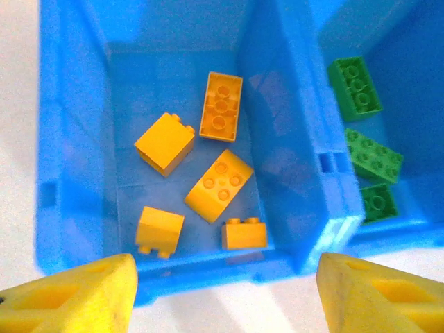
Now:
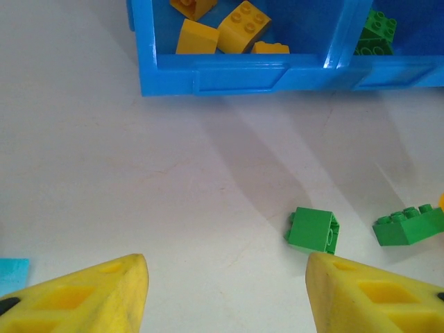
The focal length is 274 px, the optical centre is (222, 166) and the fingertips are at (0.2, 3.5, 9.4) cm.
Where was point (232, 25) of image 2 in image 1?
[205, 191]
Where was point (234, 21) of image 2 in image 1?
[207, 188]
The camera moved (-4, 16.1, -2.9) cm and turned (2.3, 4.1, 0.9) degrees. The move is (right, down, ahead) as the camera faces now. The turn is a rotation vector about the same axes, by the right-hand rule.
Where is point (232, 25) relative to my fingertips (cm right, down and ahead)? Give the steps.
In image 1: (205, 191)
Lens distortion: small
With the camera's turn undone = (205, 191) rotated by (-2.3, -4.1, -0.9) degrees = (186, 203)
Shift in y = 203 - 25 = 178 px
Pixels from centre = 203 - 166 = 37 px
Depth = (focal length · move down - pixels from centre · move ahead) / shift = (274 · 16.1 - 37 · (-2.9)) / 178 = (4411.4 - (-107.3)) / 178 = 4518.7 / 178 = 25.4 cm
Right of the camera = (x - centre x) · depth / focal length = (232 - 222) · 25.4 / 274 = 0.9 cm
Down from the camera = (y - centre y) · depth / focal length = (25 - 166) · 25.4 / 274 = -13.1 cm
From the fingertips = (right, down, depth) - fingertips = (0.9, -13.1, 25.4) - (0.2, 3.5, 9.4) = (0.7, -16.6, 16.0) cm
Would closing now pinch that exact spot? no
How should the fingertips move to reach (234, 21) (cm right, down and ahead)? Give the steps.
In image 1: (207, 188)
Lens distortion: small
With the camera's turn undone = (207, 188) rotated by (-2.3, -4.1, -0.9) degrees = (188, 200)
Shift in y = 200 - 21 = 179 px
Pixels from centre = 200 - 166 = 34 px
Depth = (focal length · move down - pixels from centre · move ahead) / shift = (274 · 16.1 - 34 · (-2.9)) / 179 = (4411.4 - (-98.6)) / 179 = 4510 / 179 = 25.2 cm
Right of the camera = (x - centre x) · depth / focal length = (234 - 222) · 25.2 / 274 = 1.1 cm
Down from the camera = (y - centre y) · depth / focal length = (21 - 166) · 25.2 / 274 = -13.3 cm
From the fingertips = (right, down, depth) - fingertips = (1.1, -13.3, 25.2) - (0.2, 3.5, 9.4) = (0.9, -16.8, 15.8) cm
Would closing now pinch that exact spot? no
